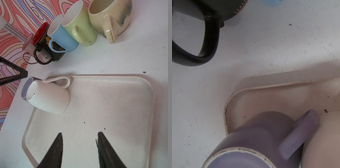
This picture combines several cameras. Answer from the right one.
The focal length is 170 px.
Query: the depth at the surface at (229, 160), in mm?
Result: Around 150 millimetres.
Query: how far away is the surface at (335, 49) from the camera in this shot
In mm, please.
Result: Around 190 millimetres.
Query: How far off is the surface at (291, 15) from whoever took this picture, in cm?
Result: Around 20.8 centimetres.
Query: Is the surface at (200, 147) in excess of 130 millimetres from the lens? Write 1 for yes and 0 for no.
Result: 1
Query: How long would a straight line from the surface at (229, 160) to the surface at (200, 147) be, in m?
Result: Around 0.132 metres.
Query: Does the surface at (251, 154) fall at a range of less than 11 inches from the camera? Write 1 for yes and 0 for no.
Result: 1
